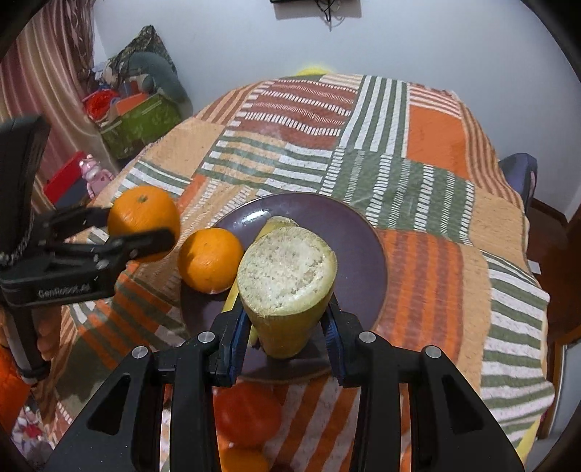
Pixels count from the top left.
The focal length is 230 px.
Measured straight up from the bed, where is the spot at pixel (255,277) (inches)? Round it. 4 in
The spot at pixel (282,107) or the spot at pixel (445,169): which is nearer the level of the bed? The spot at pixel (445,169)
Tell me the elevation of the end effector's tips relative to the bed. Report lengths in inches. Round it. 2 in
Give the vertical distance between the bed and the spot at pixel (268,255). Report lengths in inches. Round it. 4 in
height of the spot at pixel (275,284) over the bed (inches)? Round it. 4 in
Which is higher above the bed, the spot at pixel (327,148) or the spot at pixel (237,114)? The spot at pixel (237,114)
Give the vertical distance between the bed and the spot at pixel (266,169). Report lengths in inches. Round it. 0 in
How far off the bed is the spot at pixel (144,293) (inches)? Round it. 0 in
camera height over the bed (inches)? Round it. 7 in
